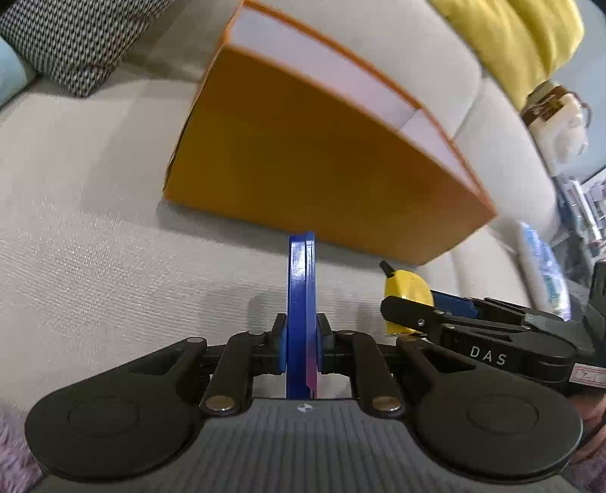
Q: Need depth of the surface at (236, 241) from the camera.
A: 0.181 meters or so.
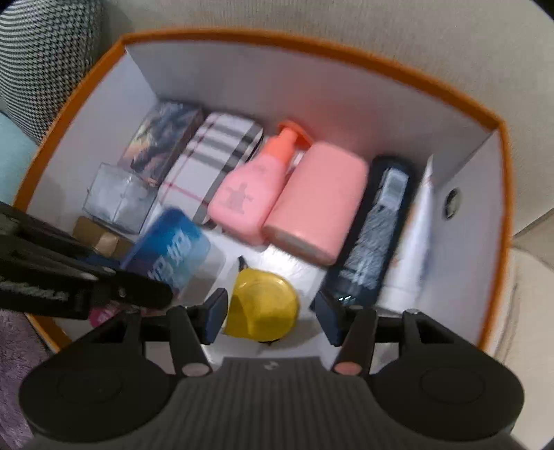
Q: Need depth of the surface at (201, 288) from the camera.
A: 0.212 meters or so.
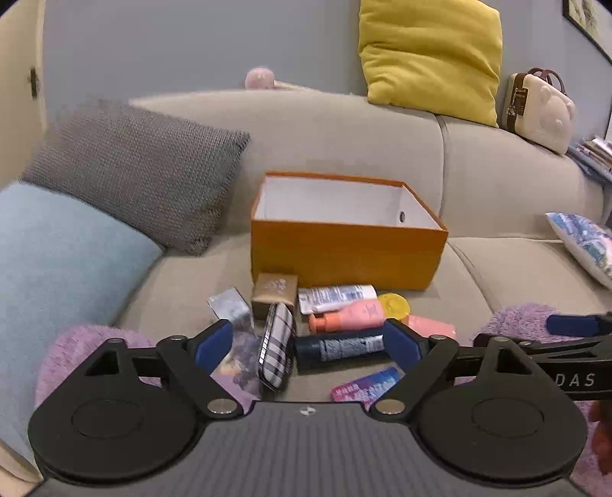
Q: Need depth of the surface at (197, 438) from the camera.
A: 0.047 meters or so.
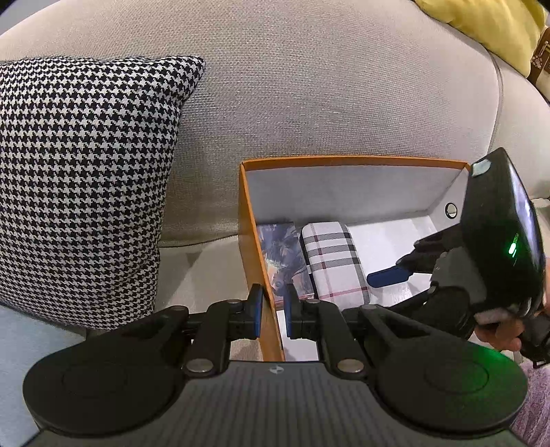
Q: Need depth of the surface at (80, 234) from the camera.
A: 0.131 meters or so.
